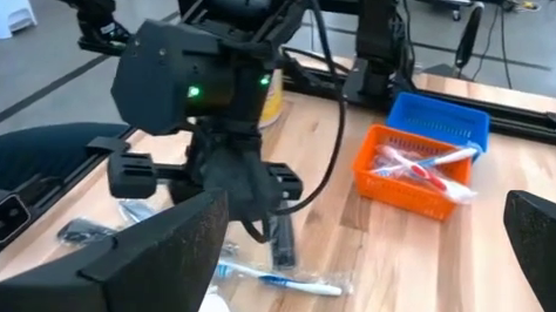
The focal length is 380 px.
Which way, right or left, should you tell someone standing behind the camera and facing the same way to turn so the orange basket at (395,191) is straight ahead?
Right.
For a narrow frame that holds only half the photo, left or right, which half should go in so the part of the orange basket at (395,191) is included?
Right.
